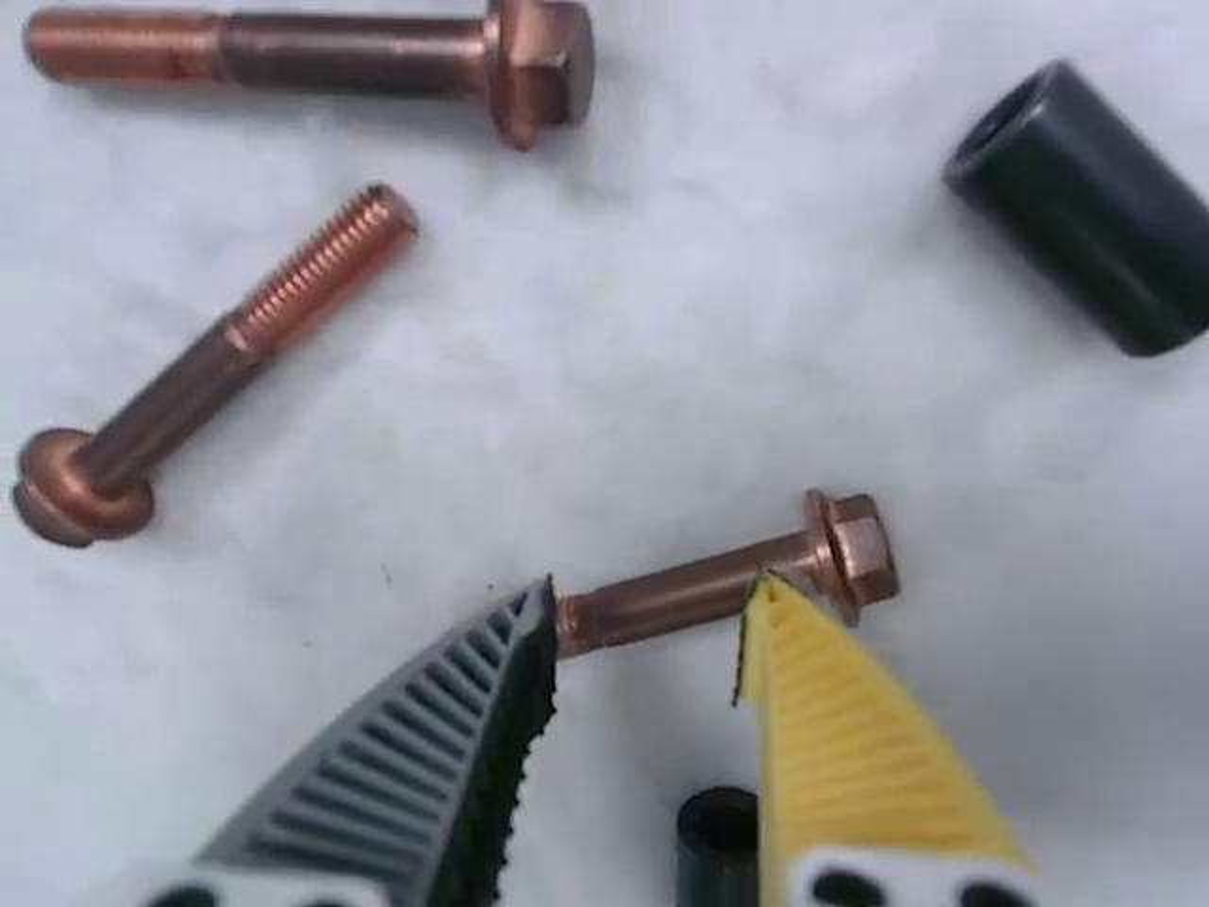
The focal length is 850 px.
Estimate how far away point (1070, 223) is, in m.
0.095
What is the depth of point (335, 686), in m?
0.139
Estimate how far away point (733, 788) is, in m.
0.139
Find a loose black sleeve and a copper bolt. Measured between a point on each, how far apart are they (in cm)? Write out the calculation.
Loose black sleeve: pixel (1087, 210), depth ≈ 9.5 cm
Copper bolt: pixel (728, 577), depth ≈ 12.2 cm
Offset across the image ≈ 5.7 cm
Depth offset = 12.2 - 9.5 = 2.7 cm
Straight-line distance = √(offset across the image² + depth offset²) = √(5.7² + 2.7²) = 6.3 cm
